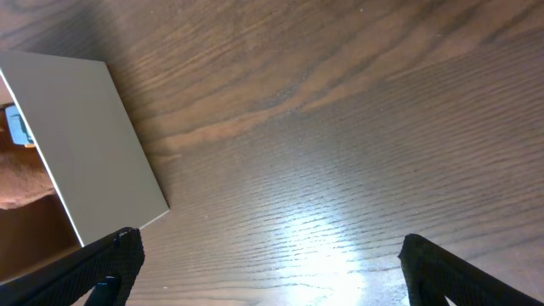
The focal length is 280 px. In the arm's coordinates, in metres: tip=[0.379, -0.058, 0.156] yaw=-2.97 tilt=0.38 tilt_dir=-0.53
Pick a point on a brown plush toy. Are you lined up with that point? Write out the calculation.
Brown plush toy: pixel (25, 181)
Going straight down, the gripper lands at: (324, 157)
Error right in the picture: about -0.316 m
Error up in the picture: about -0.037 m
Picture right, in the arm's axes = (cos(yaw), sin(yaw)) = (cos(-2.97), sin(-2.97)) = (-0.985, -0.171)
Picture up, in the arm's axes = (-sin(yaw), cos(yaw)) = (0.171, -0.985)
Move = error right * picture right + error up * picture up = -0.316 * (-0.985, -0.171) + (-0.037) * (0.171, -0.985) = (0.305, 0.090) m
Goal = tip + move = (0.379, -0.058) + (0.305, 0.090) = (0.684, 0.032) m
Distance to move = sqrt(0.305^2 + 0.090^2) = 0.318 m
Lined up (within 0.02 m)? 0.318 >= 0.02, so no
